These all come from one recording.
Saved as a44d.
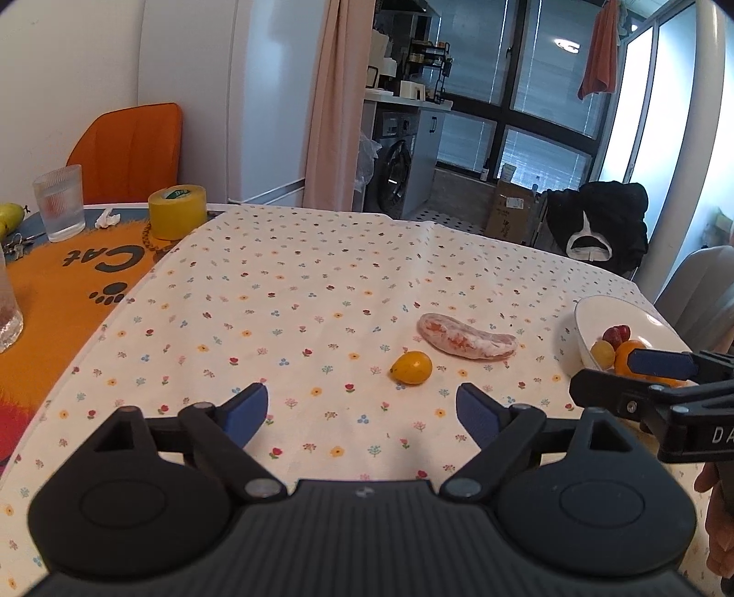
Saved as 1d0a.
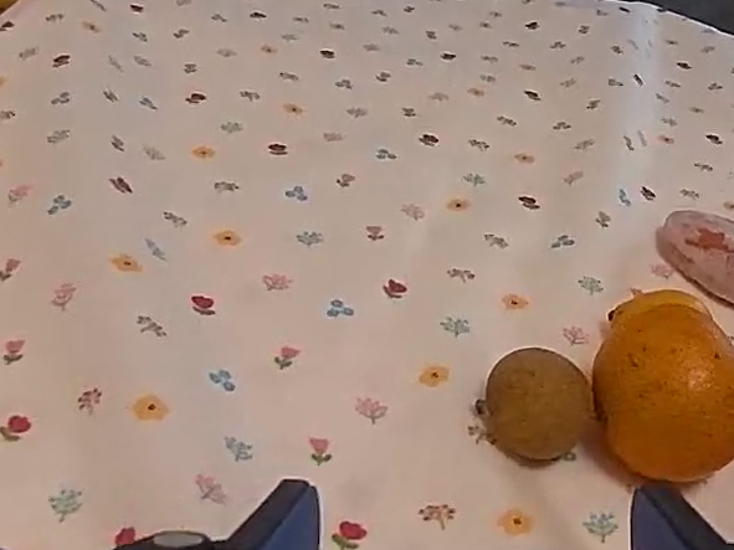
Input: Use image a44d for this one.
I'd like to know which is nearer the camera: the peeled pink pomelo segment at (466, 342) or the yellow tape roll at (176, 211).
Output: the peeled pink pomelo segment
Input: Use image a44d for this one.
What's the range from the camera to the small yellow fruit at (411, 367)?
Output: approx. 23.5cm
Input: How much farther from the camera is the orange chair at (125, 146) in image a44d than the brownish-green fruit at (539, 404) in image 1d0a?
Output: 54.3cm
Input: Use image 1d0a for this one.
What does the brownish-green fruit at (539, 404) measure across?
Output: approx. 2.6cm
